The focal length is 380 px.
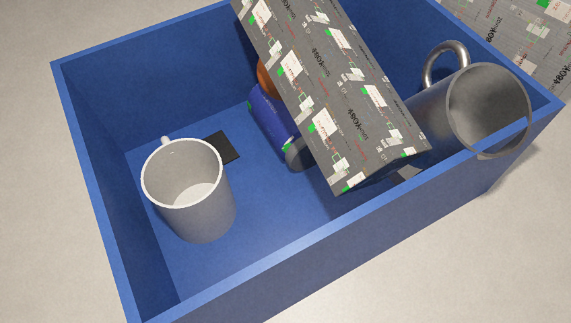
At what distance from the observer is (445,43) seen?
35.9cm

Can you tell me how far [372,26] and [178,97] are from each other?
0.939ft

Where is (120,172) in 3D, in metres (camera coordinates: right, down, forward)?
(-0.190, 0.013, 0.435)

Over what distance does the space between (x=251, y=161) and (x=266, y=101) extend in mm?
84

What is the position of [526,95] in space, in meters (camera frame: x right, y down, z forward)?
(0.211, -0.057, 0.330)

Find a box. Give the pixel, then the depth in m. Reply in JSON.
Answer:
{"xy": [333, 90], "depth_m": 0.317}

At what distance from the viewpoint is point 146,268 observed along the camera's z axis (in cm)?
33.7

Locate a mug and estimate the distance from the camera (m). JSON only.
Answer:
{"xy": [470, 107], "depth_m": 0.396}

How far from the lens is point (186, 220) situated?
0.394m

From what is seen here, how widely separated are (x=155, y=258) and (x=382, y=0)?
1.369 ft

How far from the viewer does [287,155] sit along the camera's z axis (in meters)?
0.463

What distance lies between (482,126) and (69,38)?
2.202 ft

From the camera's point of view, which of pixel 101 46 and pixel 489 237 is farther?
pixel 489 237

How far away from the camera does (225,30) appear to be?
0.457 metres

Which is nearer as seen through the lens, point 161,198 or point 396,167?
point 396,167

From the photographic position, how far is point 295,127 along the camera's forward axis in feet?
1.507

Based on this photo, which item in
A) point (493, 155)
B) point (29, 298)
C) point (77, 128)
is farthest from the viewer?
point (29, 298)

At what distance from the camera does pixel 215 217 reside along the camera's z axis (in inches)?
16.30

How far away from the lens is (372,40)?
1.793 feet
